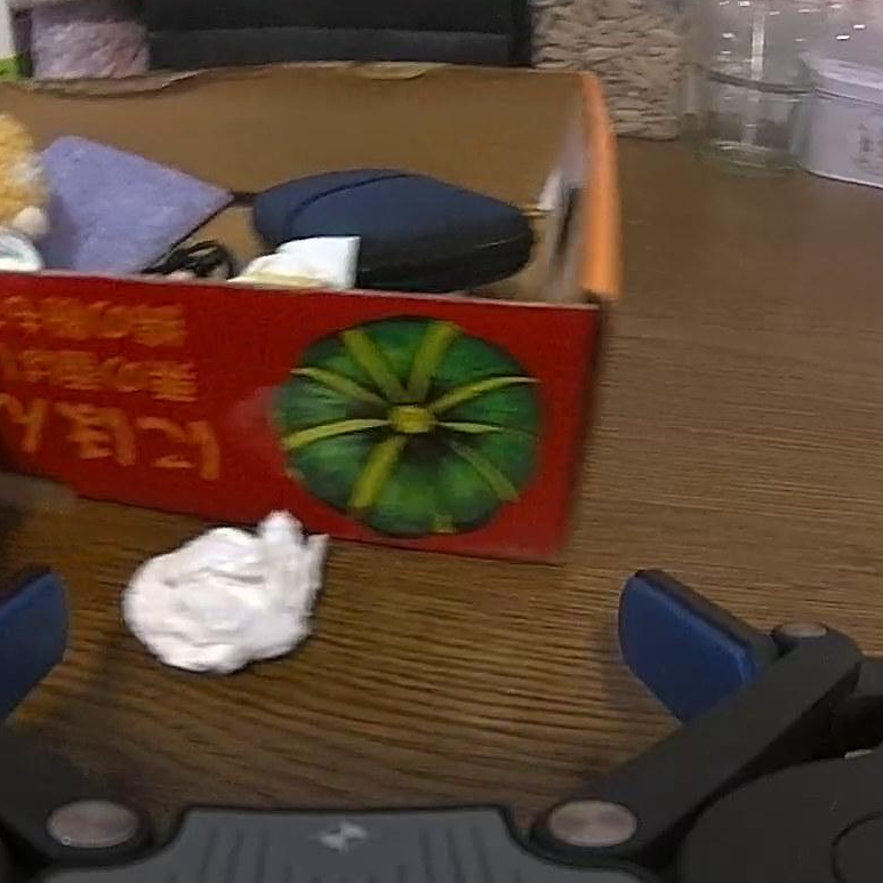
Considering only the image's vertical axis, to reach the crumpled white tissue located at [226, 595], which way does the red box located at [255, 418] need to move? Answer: Down.
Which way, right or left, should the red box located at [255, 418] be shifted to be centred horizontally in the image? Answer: Right.
